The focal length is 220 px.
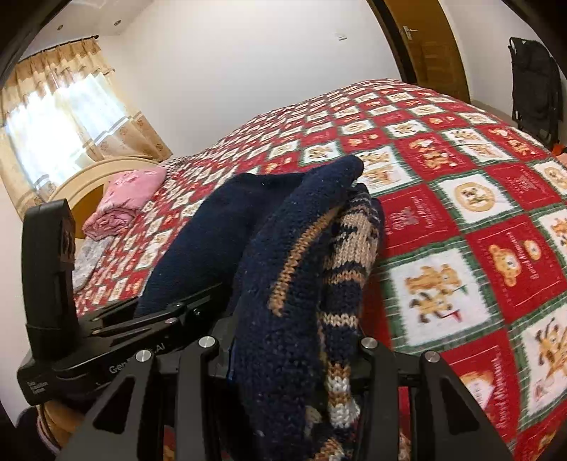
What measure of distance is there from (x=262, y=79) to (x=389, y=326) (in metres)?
2.185

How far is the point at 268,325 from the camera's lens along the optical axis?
0.237 ft

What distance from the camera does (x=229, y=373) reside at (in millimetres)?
65

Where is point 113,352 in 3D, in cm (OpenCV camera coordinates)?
(-7.6, 4.8, 6.5)

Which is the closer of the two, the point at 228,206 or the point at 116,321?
the point at 116,321

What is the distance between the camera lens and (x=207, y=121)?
1.834 metres

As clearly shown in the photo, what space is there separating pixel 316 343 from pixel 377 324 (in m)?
0.102

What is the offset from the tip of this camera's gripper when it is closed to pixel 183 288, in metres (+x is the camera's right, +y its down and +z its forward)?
(-0.077, -0.004, 0.018)

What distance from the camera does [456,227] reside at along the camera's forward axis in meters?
0.164

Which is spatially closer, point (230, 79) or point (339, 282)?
point (339, 282)

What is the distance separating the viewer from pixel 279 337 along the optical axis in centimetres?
6.9

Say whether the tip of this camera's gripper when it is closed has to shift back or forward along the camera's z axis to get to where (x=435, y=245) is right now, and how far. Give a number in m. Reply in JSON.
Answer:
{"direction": "forward", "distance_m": 0.038}

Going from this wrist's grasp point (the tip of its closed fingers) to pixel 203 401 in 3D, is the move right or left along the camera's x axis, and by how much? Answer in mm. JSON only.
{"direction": "left", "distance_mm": 25}

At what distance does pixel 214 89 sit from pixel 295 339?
2.288 metres

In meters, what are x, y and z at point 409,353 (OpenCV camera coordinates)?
(0.088, 0.078, 0.123)

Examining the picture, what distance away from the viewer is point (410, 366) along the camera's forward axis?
6.3 cm

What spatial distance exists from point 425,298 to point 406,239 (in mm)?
67

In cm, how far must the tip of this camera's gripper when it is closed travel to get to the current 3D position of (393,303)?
9.0

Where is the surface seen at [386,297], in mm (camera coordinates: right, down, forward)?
(83, 44, 162)

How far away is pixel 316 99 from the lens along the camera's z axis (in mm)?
1042

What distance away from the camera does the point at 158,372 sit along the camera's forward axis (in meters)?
0.061

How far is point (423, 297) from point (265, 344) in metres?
0.139

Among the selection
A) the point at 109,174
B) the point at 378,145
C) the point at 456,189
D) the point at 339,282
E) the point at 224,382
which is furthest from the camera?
the point at 109,174

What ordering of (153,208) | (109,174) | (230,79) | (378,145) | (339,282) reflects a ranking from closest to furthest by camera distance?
(339,282), (378,145), (153,208), (109,174), (230,79)

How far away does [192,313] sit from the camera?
0.117m

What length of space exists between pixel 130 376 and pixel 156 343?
34 millimetres

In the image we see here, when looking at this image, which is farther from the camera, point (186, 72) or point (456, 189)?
point (186, 72)
